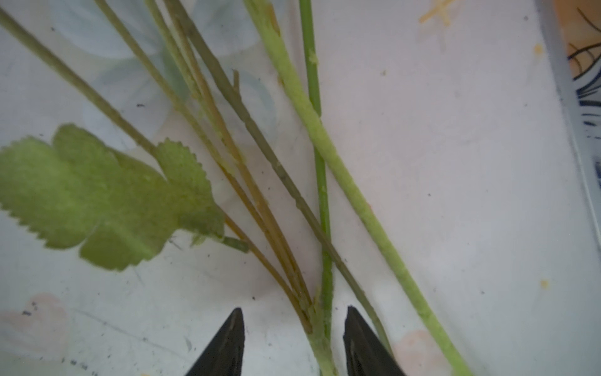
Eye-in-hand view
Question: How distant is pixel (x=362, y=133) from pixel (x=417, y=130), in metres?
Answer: 0.028

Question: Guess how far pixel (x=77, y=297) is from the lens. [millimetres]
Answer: 103

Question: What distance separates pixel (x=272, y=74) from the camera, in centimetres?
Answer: 9.7

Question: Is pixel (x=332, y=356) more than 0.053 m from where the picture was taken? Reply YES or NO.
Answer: YES

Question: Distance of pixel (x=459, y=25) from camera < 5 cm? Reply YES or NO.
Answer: NO

